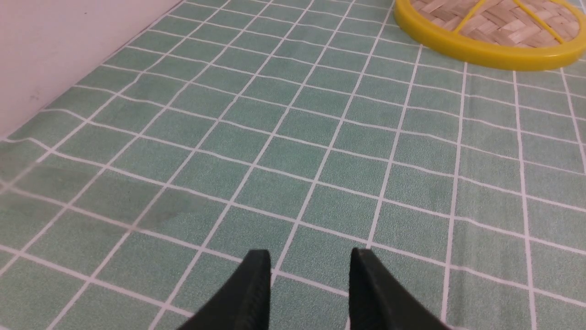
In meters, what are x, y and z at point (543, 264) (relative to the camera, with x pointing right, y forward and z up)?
(0.157, 0.262, -0.059)

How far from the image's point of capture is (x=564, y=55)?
0.43 metres

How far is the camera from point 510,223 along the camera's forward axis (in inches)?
11.21

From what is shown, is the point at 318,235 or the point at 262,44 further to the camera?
the point at 262,44

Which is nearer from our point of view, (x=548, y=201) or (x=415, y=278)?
(x=415, y=278)

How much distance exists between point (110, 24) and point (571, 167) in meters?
0.44

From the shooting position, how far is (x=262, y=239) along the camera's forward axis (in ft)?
0.88

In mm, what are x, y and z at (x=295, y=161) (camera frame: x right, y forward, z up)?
(0, 322, 7)

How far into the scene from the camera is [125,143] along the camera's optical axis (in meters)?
0.33

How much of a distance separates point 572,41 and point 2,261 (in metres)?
0.55

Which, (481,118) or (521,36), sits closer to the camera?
(481,118)

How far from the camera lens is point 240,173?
310 mm

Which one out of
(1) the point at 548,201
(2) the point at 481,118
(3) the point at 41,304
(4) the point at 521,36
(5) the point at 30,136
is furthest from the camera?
(4) the point at 521,36

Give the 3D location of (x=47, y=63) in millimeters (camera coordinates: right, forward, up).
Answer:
(-217, 364, 94)

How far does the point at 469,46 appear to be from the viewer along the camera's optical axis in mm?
431

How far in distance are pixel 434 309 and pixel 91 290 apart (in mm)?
198

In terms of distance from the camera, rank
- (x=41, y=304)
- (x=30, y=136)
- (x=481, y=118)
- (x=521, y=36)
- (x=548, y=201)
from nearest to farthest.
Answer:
(x=41, y=304), (x=548, y=201), (x=30, y=136), (x=481, y=118), (x=521, y=36)

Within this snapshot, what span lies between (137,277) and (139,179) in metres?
0.08

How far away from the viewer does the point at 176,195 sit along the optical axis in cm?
29.3

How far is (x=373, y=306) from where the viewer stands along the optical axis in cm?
8.8

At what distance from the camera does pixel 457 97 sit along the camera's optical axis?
390 mm

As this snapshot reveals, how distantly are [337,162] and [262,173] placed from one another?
0.06 meters

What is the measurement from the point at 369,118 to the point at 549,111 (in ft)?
0.56
